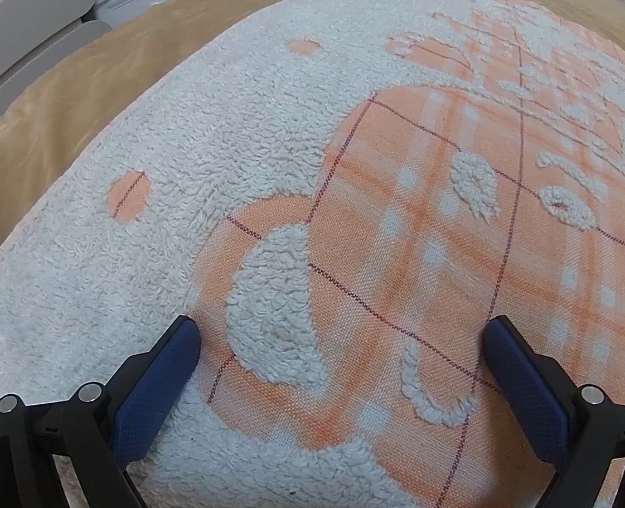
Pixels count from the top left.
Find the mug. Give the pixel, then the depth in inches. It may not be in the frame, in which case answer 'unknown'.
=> unknown
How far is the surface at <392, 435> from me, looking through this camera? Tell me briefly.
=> Somewhere near 3.2 inches.
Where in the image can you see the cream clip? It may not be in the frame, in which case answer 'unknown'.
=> unknown
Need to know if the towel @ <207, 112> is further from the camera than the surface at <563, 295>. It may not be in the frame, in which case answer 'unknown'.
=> Yep
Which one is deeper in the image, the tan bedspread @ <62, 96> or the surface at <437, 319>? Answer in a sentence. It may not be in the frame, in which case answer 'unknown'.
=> The tan bedspread @ <62, 96> is farther.
